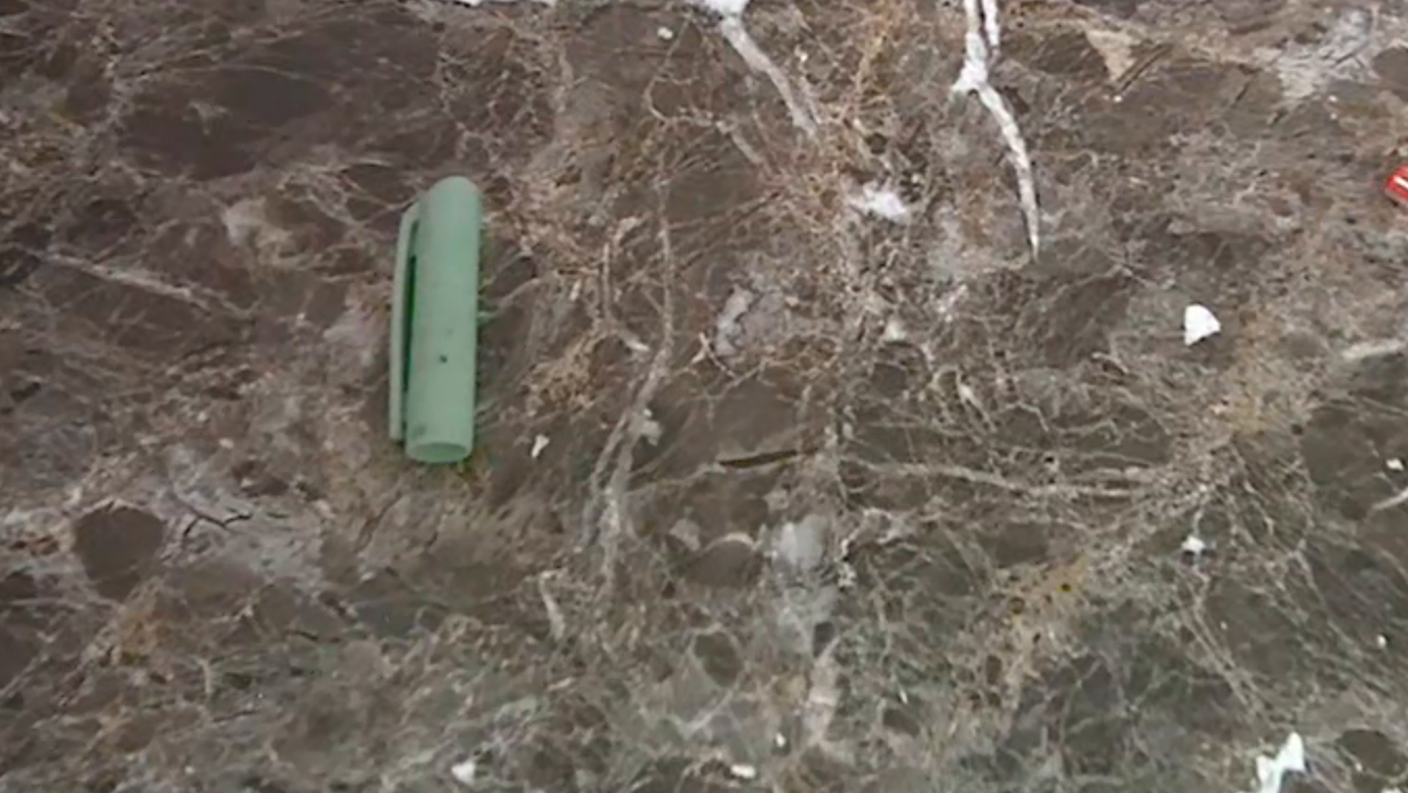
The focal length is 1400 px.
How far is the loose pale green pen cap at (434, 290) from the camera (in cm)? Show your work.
True size ~ 5.9 cm
Edge pixels: (431, 465), (437, 182)
Apparent size = sqrt((437 - 431)**2 + (465 - 182)**2) = 283 px
Depth = focal length * true size / apparent size = 1400 * 5.9 / 283 = 29.2 cm
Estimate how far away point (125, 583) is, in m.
0.270
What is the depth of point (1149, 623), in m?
0.307
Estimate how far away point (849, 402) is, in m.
0.315
